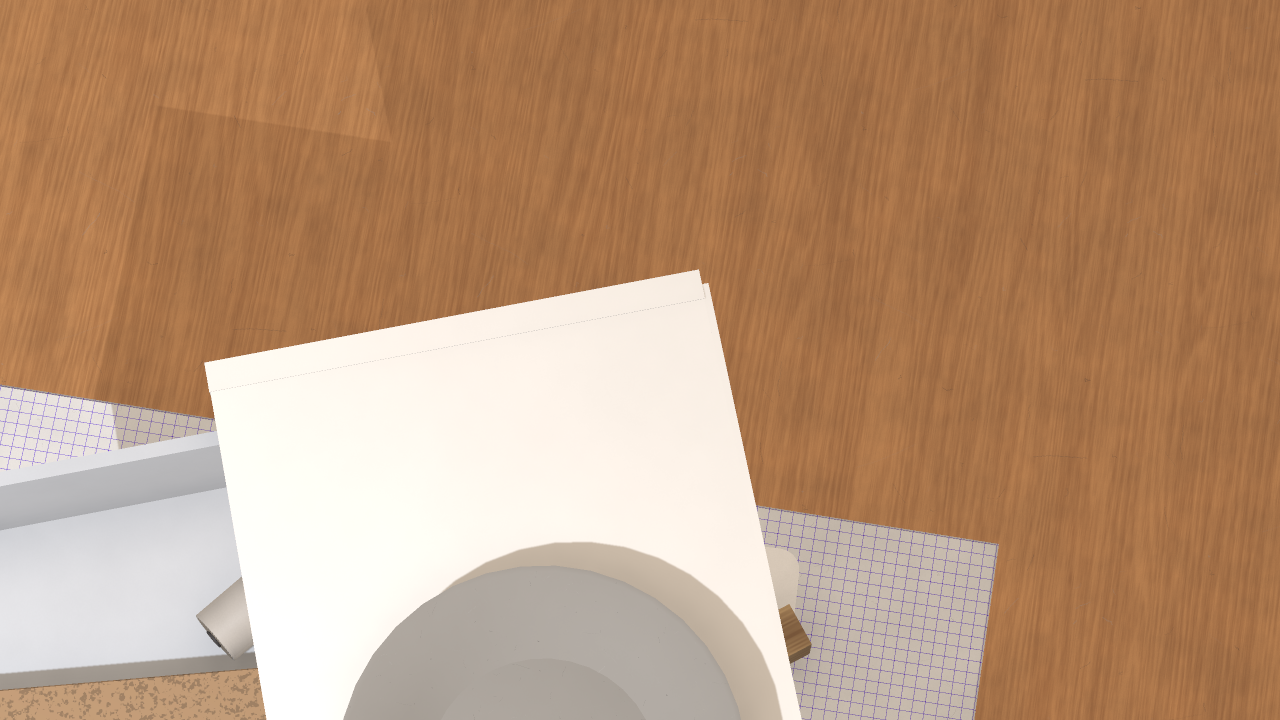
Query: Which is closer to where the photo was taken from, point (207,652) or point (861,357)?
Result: Between point (207,652) and point (861,357), the one that comes first in depth is point (207,652).
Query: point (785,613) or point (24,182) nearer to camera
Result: Of point (785,613) and point (24,182), the one in front from the camera's view is point (785,613).
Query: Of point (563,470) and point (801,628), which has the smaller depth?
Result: Between point (563,470) and point (801,628), the one more in the foreground is point (563,470).
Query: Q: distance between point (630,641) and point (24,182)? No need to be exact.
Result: The 3D distance between point (630,641) and point (24,182) comes to 1.5m.
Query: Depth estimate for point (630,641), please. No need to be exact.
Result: Point (630,641) is at a depth of 1.9m.
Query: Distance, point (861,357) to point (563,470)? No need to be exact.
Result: In the real scene, point (861,357) and point (563,470) are separated by 1.3m, point to point.
